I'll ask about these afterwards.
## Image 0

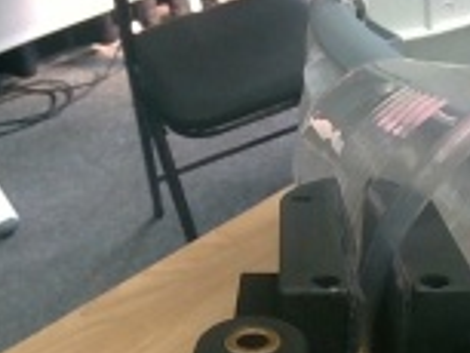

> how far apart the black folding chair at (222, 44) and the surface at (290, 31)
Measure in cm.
Around 11.7 centimeters.
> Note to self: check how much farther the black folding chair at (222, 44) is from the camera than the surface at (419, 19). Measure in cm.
Around 87.9 centimeters, I think.
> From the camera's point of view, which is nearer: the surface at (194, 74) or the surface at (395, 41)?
The surface at (395, 41) is nearer.
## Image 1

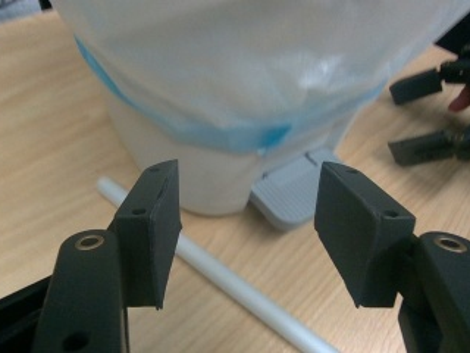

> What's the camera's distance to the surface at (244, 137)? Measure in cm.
That's 14.4 centimeters.
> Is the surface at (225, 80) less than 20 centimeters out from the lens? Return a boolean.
true
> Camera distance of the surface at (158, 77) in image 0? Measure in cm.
About 110.2 centimeters from the camera.
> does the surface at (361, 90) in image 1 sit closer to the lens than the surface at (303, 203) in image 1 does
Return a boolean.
true
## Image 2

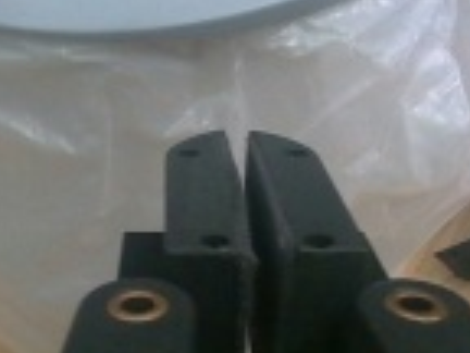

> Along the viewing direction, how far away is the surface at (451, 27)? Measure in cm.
The depth is 15.6 centimeters.
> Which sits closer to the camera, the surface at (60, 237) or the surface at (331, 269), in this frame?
The surface at (331, 269), it seems.
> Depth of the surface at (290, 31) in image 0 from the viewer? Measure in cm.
It's roughly 115.4 centimeters from the lens.
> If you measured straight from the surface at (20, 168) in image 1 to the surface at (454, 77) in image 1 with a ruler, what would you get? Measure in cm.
It's about 36.2 centimeters.
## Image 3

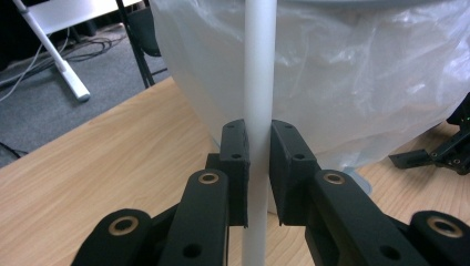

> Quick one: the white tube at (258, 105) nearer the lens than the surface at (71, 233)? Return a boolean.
true
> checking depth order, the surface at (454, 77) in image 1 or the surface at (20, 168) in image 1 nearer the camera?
Closer: the surface at (20, 168) in image 1
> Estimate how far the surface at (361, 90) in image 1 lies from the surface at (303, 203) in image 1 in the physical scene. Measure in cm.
Somewhere around 8.3 centimeters.
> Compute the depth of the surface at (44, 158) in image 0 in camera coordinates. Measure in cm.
Close to 180.0 centimeters.
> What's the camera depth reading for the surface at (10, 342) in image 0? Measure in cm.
Estimated at 130.4 centimeters.
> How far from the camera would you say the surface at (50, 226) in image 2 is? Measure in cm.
It's about 15.6 centimeters away.
